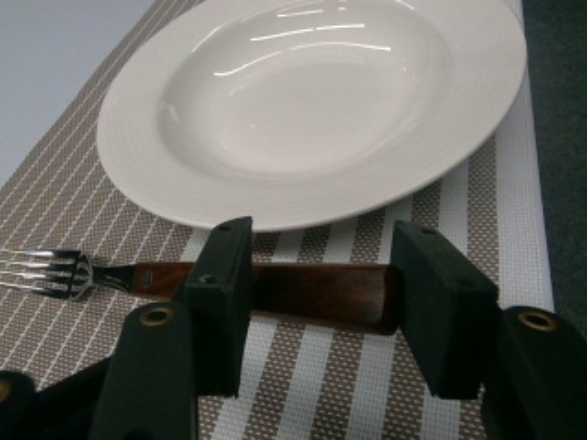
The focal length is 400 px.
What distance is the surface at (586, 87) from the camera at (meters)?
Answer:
about 1.24 meters
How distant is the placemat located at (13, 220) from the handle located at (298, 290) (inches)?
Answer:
about 8 inches
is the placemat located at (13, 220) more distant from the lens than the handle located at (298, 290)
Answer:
yep
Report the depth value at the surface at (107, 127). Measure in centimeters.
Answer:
about 21 centimeters
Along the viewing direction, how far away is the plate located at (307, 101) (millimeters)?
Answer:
about 232 millimeters
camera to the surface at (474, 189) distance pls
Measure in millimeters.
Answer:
about 179 millimeters
